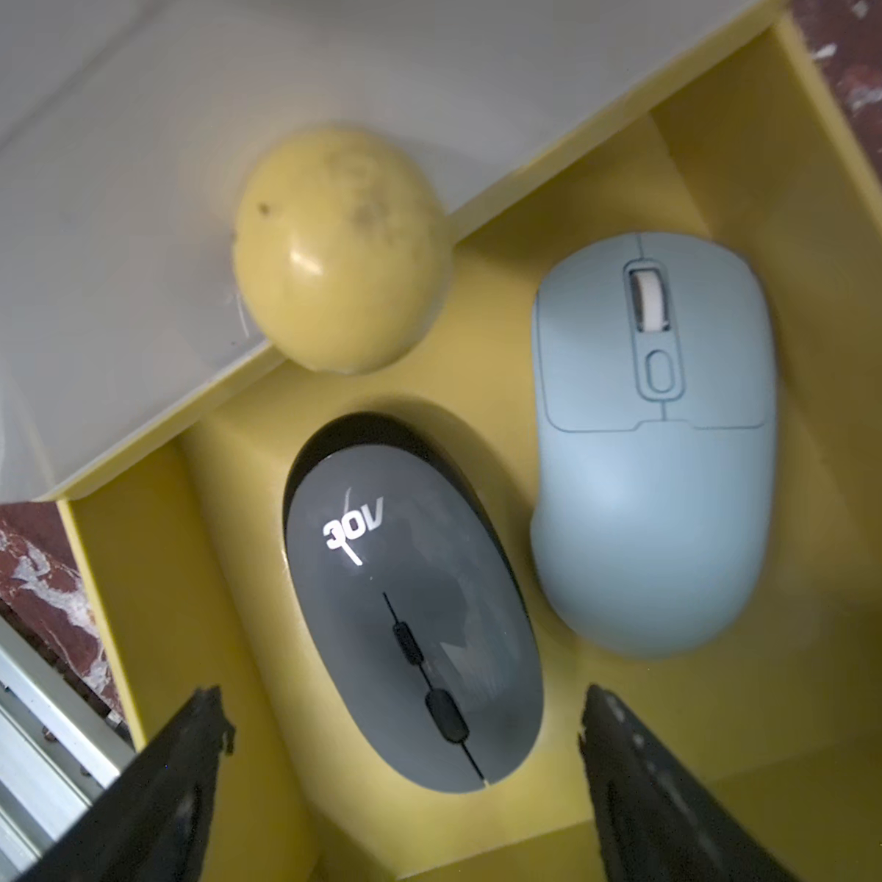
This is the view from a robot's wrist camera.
> Let me know whether the yellow knob exceeds 1 centimetre in width. True or false?
True
> which one closer to camera, the pale blue oval plastic mouse or the yellow knob? Tell me briefly.
Pretty sure it's the yellow knob.
